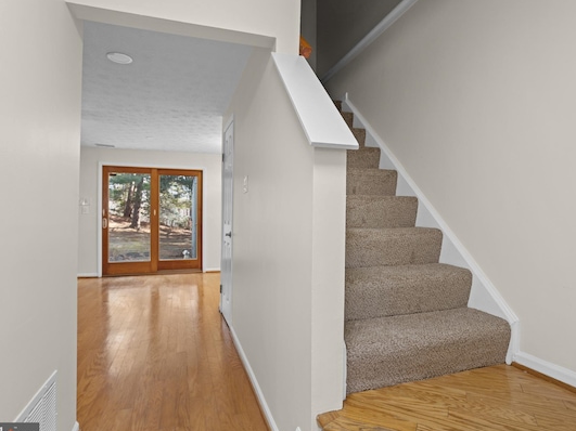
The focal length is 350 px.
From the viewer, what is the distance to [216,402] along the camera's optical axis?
2008mm

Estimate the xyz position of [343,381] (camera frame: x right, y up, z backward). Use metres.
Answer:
(0.21, -0.61, -1.27)

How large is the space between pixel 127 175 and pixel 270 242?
17.9ft

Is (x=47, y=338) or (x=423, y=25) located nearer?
(x=47, y=338)

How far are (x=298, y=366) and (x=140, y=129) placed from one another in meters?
4.31

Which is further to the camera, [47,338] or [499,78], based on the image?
[499,78]

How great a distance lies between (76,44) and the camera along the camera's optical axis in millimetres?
1606

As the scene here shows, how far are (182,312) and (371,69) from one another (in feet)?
10.2

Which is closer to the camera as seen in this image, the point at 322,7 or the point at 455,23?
the point at 455,23

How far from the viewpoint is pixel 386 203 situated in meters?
2.21

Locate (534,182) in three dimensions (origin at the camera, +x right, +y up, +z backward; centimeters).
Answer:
(109, 15, -146)

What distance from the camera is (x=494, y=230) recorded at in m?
1.67

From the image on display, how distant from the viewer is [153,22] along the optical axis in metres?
1.60

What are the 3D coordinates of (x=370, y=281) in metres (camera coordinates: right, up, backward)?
(0.40, -0.32, -1.64)

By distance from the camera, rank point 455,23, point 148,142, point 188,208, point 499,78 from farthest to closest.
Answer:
point 188,208, point 148,142, point 455,23, point 499,78

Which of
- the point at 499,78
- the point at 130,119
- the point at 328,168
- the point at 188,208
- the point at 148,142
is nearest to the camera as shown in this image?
the point at 328,168

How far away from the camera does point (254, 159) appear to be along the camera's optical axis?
225 centimetres

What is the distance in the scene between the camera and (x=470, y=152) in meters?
1.83

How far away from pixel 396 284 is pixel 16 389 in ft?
4.79

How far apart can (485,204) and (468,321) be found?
597 mm

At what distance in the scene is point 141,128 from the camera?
469 cm

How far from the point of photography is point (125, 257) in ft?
21.2

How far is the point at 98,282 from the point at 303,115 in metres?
5.61
